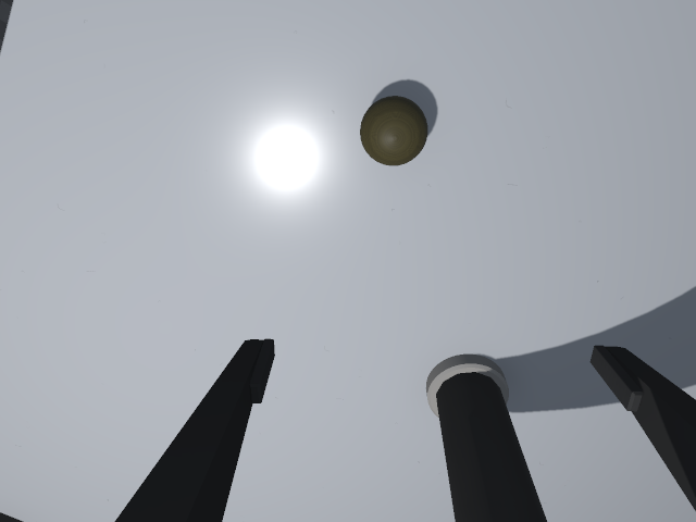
Input: Give me the depth of pixel <561, 183>. Measure in centimeters. Return JSON.
Output: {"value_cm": 43.8}
Input: The ball near <394, 131> — depth? Measure in centimeters. Return JSON.
Output: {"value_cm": 37.2}
Input: In this image, which is closer: pixel <426, 286> or pixel <610, 15>? Return JSON.
Output: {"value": "pixel <610, 15>"}
Input: How far off is pixel <525, 306> from whoever took this picture? Measure in centimeters. Return JSON.
Output: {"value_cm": 49.7}
Input: Pixel <433, 342> is how far from the camera? Measure in centimeters. Return JSON.
Output: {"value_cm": 52.3}
Input: closer to camera: pixel <423, 400> or pixel <108, 104>? Return JSON.
Output: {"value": "pixel <108, 104>"}
Input: The ball near <394, 131> is how far from pixel <610, 15>? Measure in centimeters. Return JSON.
Output: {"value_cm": 19.7}
